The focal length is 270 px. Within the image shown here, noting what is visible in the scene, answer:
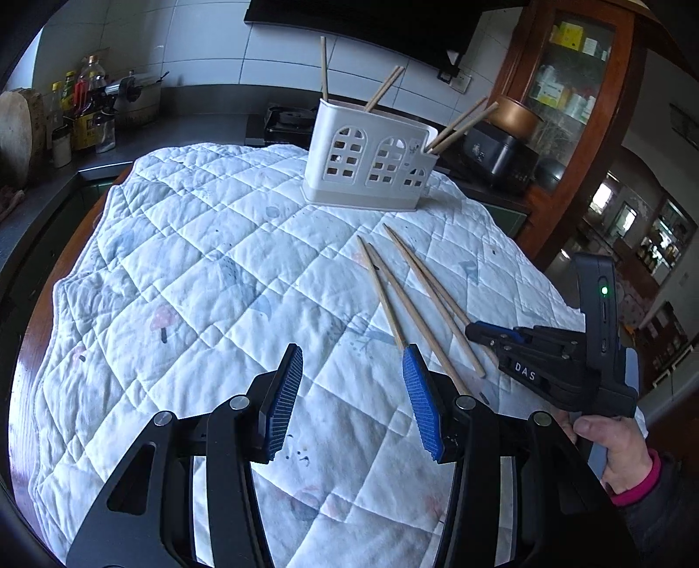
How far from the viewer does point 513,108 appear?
0.74 m

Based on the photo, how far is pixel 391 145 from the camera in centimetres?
32.9

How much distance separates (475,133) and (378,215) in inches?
34.38

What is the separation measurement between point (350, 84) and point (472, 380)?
3.669 feet

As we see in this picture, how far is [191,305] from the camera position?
7.79 inches

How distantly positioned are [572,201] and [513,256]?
0.76 metres

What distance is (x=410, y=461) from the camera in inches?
6.05

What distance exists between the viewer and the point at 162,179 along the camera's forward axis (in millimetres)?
326

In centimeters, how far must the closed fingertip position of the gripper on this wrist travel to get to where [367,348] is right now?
8.9

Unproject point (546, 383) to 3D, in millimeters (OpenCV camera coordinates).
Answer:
(134, 69, 141)

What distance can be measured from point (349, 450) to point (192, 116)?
106.3 cm

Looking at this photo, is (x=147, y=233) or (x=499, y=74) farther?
(x=499, y=74)

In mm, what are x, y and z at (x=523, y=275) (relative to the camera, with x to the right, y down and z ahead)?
(296, -14, 402)

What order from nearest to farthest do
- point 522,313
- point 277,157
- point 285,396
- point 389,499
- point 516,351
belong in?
point 285,396 < point 389,499 < point 516,351 < point 522,313 < point 277,157

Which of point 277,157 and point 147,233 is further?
point 277,157

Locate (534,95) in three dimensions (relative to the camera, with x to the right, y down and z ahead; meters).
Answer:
(0.893, -0.922, 0.853)

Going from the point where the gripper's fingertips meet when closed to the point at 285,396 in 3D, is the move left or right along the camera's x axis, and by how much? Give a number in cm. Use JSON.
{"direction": "left", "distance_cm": 2.4}

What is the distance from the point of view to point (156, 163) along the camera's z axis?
359 mm

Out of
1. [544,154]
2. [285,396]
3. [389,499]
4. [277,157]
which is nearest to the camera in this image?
[285,396]

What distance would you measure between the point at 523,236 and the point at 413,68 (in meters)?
0.90

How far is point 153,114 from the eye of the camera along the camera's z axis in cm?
58.4

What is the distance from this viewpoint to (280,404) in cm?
8.1

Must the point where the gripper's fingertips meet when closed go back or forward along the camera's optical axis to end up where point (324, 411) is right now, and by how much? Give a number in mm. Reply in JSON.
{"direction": "forward", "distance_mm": 39}

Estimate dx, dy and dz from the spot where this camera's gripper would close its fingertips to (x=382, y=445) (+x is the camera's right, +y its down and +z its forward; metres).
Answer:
(0.021, 0.076, 0.030)

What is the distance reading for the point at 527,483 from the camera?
0.150ft

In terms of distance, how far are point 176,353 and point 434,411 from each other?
0.18 m

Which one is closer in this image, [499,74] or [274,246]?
[274,246]
